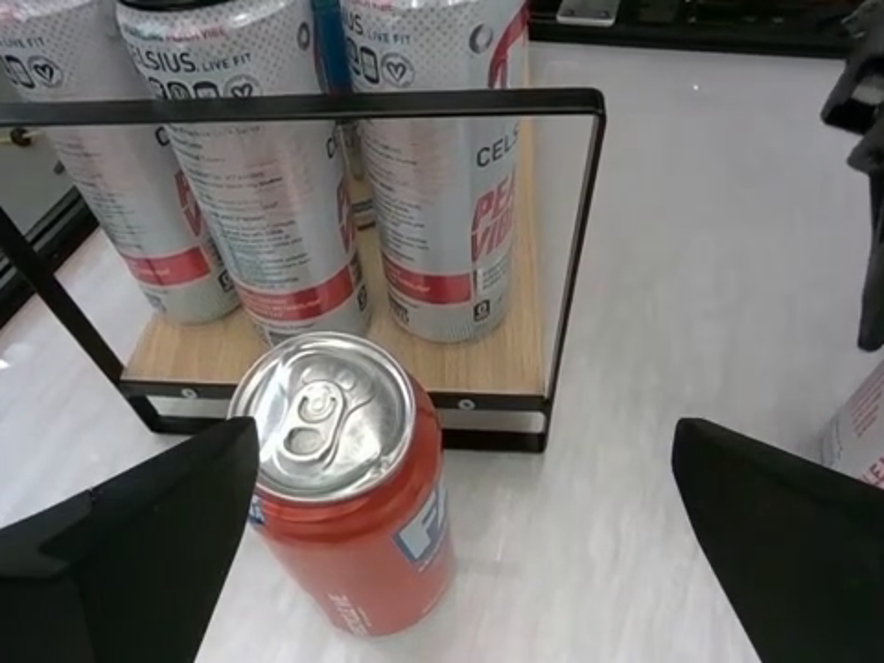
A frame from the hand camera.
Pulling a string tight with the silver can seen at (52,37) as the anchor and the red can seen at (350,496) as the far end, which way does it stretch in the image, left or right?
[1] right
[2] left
[1]
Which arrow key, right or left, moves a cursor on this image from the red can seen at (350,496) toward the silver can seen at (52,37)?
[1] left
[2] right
[1]
